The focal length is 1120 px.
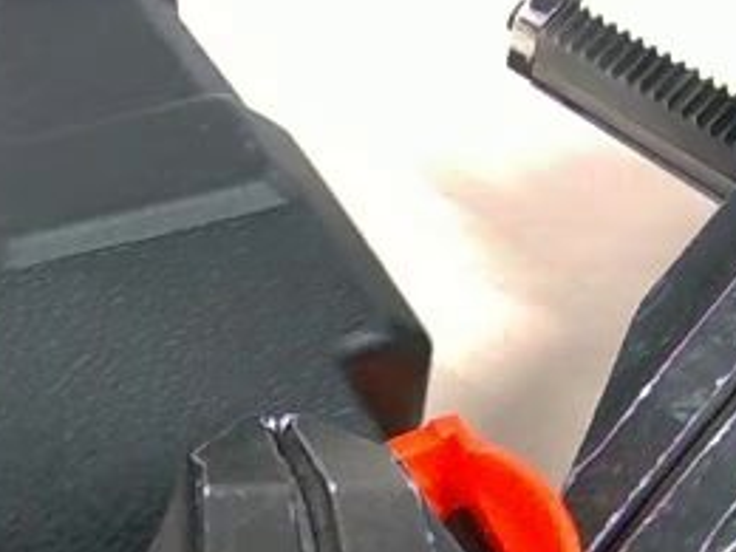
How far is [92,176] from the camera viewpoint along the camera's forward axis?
136 millimetres

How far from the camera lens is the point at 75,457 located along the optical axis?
10.7 centimetres

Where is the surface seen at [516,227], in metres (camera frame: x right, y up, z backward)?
(0.025, 0.008, -0.206)

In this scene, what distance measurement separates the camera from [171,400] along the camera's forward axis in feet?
0.373

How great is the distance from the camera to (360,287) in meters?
0.133

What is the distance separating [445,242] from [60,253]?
3.44 inches

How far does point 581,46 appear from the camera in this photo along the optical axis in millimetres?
175

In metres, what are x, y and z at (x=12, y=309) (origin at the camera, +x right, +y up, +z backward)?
(-0.039, -0.004, -0.120)

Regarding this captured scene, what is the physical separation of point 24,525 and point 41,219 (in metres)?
0.041

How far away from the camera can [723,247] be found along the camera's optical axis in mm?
137

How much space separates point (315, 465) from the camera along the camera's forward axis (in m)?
0.079

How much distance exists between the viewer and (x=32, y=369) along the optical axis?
114mm

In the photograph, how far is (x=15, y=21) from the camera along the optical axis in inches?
6.42

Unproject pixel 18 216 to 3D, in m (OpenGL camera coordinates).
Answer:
(-0.041, 0.007, -0.128)

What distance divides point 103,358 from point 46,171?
0.104 feet

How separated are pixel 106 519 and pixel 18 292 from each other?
0.105 ft
